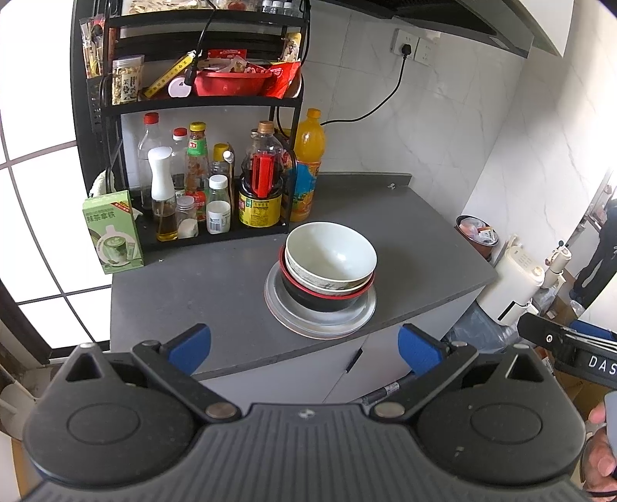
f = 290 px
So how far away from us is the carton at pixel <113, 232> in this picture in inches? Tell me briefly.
It's roughly 17.8 in from the lens.
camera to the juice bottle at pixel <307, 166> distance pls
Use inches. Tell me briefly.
Maybe 25.0 in.
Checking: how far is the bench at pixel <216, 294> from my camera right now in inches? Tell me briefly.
Around 20.9 in.
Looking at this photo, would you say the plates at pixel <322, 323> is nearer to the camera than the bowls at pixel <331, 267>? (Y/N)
Y
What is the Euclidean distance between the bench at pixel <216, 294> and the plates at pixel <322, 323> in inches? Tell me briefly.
8.4 in
